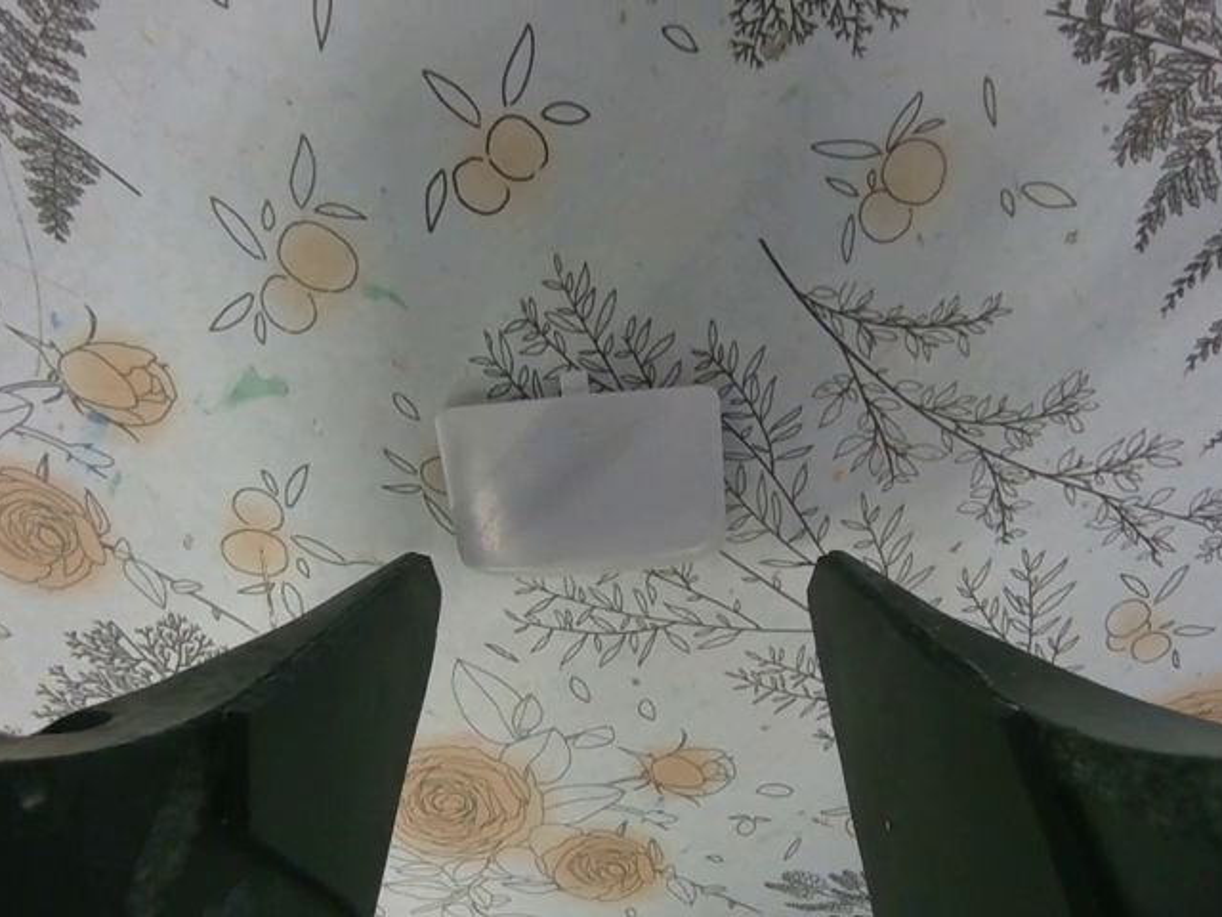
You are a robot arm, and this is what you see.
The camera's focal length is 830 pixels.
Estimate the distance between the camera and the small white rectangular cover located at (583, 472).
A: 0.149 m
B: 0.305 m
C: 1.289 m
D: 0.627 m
A

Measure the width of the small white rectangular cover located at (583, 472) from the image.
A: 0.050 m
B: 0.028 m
A

